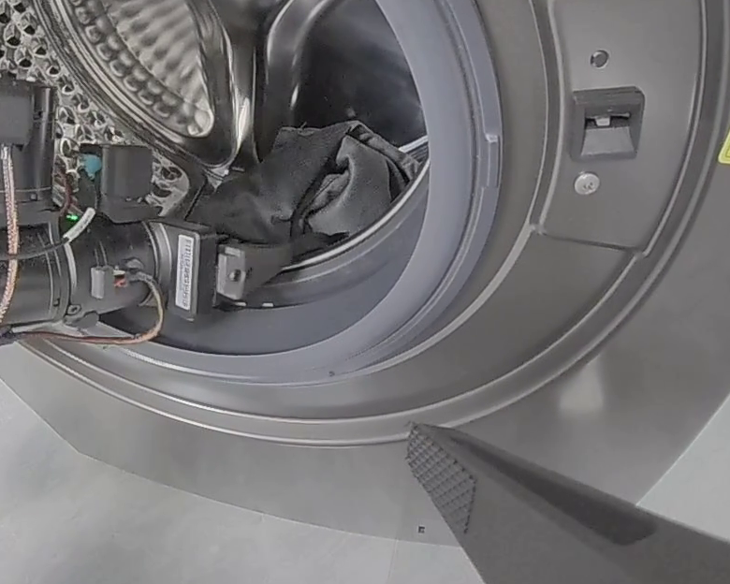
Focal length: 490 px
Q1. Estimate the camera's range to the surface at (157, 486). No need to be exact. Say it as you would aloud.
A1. Fifty-six centimetres

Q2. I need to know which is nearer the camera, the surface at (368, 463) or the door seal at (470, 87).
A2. The door seal at (470, 87)

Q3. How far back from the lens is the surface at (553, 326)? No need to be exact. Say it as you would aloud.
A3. Twenty-two centimetres

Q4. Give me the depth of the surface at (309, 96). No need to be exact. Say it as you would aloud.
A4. Forty-seven centimetres

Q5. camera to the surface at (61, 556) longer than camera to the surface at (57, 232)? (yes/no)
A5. Yes

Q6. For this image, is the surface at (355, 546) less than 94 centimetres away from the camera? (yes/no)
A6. Yes

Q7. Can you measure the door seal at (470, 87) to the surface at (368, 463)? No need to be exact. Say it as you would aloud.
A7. Twenty-eight centimetres

